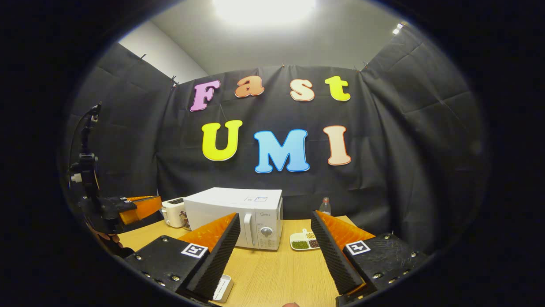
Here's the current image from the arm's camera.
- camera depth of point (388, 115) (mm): 690
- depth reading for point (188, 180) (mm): 920
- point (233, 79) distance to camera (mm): 1029
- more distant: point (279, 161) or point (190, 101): point (190, 101)
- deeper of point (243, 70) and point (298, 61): point (298, 61)
